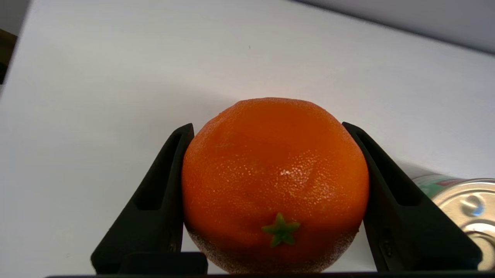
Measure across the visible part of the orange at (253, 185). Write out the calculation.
Physical span ~ 6.2 cm
Opposite edges: (182, 186), (368, 184)
Apparent span = sqrt((368 - 182)**2 + (186 - 184)**2) = 186 px
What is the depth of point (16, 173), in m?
0.163
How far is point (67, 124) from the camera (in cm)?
16.2
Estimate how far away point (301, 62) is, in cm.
15.5
